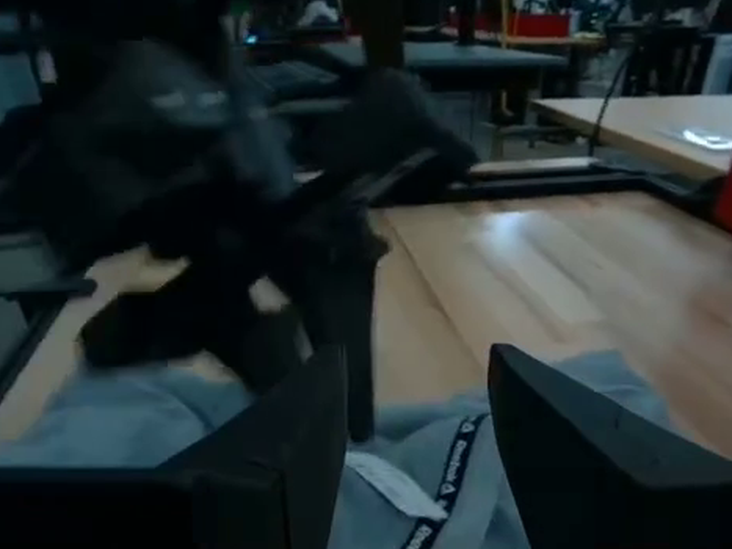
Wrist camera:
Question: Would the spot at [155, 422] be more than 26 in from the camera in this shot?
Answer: No

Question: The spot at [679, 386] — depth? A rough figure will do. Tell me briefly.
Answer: The spot at [679, 386] sits 35 cm from the camera.

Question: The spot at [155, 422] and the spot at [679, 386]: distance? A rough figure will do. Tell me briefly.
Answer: The estimated distance from the spot at [679, 386] to the spot at [155, 422] is 34 cm.

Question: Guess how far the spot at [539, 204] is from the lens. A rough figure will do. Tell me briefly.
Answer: The spot at [539, 204] appears at a camera distance of 68 cm.

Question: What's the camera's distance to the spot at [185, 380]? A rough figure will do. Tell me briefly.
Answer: The spot at [185, 380] is at a depth of 30 cm.

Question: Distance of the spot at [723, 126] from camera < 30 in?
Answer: No

